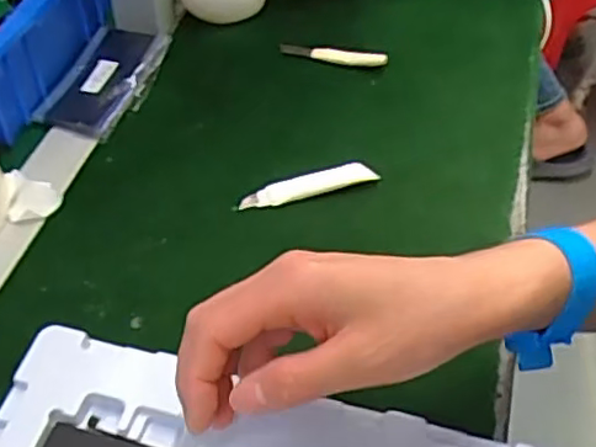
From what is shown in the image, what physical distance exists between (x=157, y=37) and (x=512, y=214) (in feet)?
0.983

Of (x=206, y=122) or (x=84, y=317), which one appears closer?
(x=84, y=317)

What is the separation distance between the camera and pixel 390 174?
0.508 meters

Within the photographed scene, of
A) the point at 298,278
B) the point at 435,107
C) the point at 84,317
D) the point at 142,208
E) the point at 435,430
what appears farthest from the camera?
the point at 435,107

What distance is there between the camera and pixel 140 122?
53.2 centimetres

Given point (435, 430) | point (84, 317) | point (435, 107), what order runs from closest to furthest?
point (435, 430) < point (84, 317) < point (435, 107)

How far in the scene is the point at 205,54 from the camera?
0.587 metres

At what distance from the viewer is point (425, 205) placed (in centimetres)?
49.7

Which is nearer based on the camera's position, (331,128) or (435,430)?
(435,430)

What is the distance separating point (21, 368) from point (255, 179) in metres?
0.193

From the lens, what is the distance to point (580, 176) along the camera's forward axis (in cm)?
153.2

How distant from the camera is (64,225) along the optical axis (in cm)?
46.6

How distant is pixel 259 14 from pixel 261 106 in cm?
12.6

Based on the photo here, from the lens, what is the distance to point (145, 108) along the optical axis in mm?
541

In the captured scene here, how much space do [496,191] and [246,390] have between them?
270 mm

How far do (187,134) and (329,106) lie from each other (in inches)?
4.16

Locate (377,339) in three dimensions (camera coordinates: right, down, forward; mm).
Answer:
(32, 46, 297)

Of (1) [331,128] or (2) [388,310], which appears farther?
(1) [331,128]

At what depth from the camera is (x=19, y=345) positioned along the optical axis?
16.07 inches

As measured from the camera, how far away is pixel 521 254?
33.8cm

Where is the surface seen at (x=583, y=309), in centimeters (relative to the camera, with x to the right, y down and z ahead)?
(13.3, 4.0, 35.3)

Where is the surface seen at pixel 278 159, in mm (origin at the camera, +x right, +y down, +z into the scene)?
(-13, -44, 502)

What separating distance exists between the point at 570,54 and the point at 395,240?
146.3cm
